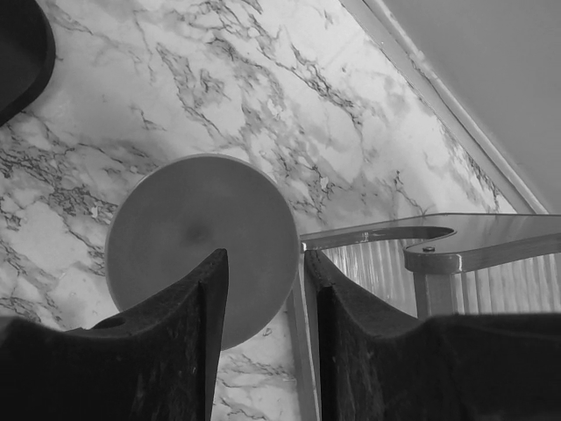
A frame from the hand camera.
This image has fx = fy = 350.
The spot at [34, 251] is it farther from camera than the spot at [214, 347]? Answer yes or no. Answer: yes
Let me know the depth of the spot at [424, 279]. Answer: 0.181 m
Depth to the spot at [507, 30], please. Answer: 0.301 m
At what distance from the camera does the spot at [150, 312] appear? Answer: 0.081 m
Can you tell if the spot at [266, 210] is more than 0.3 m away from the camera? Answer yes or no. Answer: no
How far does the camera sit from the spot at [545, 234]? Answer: 0.184 m
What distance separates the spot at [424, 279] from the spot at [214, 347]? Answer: 0.120 m
